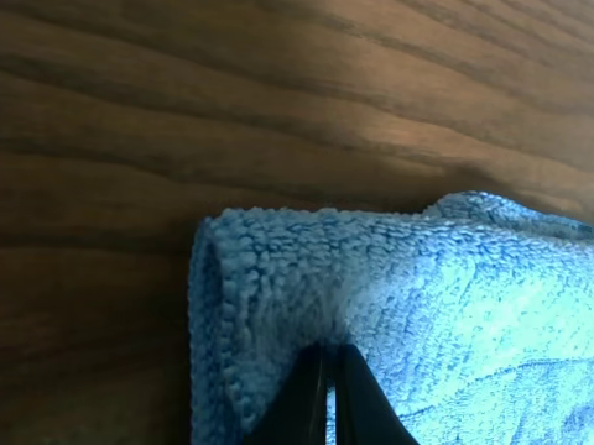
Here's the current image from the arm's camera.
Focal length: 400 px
> What's the camera's distance to the bright sky-blue microfibre cloth seen at (x=449, y=310), in centimeters? A rough figure will do. Say it as you would aloud.
eleven centimetres
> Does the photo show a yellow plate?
nope
